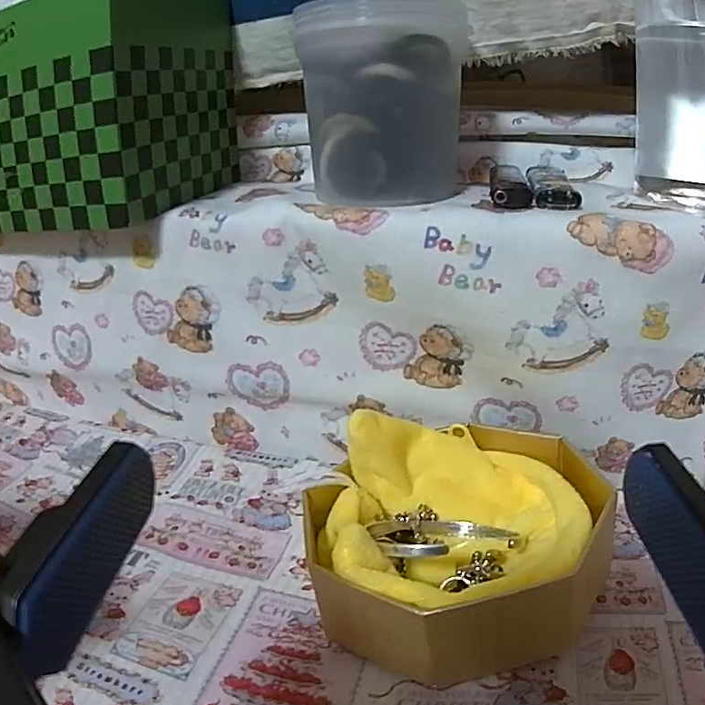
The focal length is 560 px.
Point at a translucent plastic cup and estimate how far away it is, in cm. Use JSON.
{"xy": [382, 60], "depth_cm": 24.9}
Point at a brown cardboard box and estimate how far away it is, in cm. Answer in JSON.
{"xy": [493, 633], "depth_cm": 15.2}
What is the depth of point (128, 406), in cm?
32.3
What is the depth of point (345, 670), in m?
0.17
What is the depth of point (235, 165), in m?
0.37
